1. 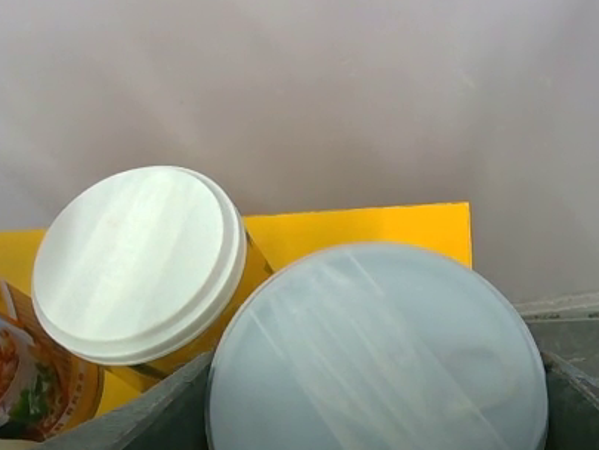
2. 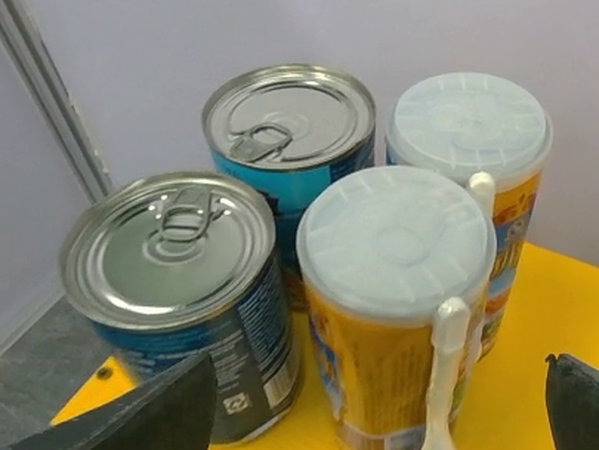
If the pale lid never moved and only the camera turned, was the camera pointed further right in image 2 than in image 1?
no
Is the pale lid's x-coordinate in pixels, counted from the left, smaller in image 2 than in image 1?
no
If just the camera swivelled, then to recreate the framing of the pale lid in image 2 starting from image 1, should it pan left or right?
left
